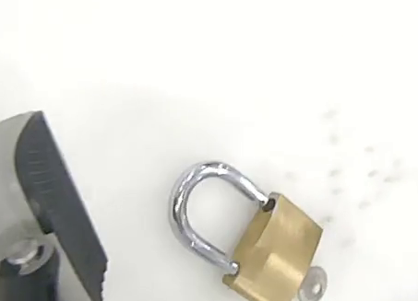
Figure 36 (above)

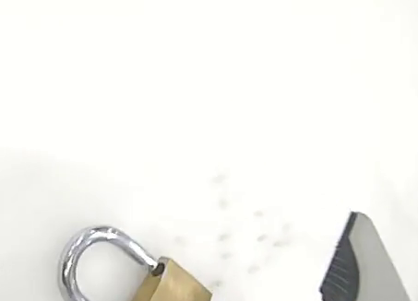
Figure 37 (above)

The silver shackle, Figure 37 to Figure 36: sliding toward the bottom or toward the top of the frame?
toward the top

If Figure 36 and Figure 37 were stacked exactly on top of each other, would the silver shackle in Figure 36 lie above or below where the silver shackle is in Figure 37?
above

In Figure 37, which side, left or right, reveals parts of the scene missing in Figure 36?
right

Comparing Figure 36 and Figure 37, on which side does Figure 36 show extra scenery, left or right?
left

